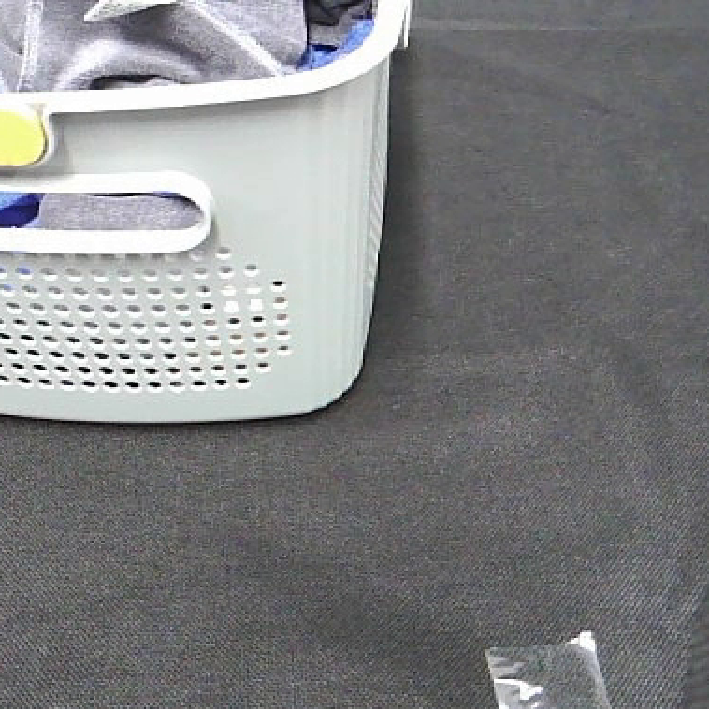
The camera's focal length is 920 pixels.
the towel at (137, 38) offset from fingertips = 0.09 m left, then 0.08 m up, then 0.39 m forward.
